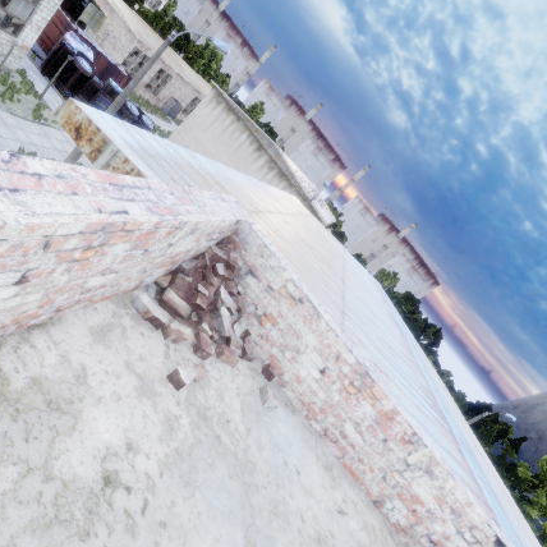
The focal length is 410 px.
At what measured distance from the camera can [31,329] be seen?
1915 millimetres

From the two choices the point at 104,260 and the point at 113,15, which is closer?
the point at 104,260

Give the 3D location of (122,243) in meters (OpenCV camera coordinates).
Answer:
(-0.73, -0.14, 1.91)

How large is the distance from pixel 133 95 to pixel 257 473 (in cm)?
5210

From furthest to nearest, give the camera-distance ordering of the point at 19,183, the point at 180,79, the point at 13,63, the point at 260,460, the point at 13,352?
the point at 180,79 → the point at 13,63 → the point at 260,460 → the point at 13,352 → the point at 19,183

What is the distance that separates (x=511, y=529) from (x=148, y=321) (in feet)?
18.1

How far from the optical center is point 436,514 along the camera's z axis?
4.02m

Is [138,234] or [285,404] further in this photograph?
[285,404]

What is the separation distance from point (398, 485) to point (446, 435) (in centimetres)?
285

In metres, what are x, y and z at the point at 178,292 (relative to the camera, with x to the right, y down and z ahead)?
(-0.81, 0.16, 3.36)

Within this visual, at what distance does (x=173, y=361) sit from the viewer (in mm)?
2804

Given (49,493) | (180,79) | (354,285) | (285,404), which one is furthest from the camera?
(180,79)

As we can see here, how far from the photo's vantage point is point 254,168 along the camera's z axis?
135ft

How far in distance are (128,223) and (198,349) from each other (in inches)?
62.4

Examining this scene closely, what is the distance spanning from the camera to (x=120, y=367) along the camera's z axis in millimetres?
2286

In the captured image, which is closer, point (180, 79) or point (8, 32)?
point (8, 32)

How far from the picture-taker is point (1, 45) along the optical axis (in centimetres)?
2343

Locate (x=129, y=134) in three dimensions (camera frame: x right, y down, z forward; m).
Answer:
(-1.84, -1.73, 5.23)

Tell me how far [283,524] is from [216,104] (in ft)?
140

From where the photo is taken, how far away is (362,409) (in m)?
4.01

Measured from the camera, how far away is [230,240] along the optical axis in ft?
13.2

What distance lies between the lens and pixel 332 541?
117 inches

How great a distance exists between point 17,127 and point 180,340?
76.5ft
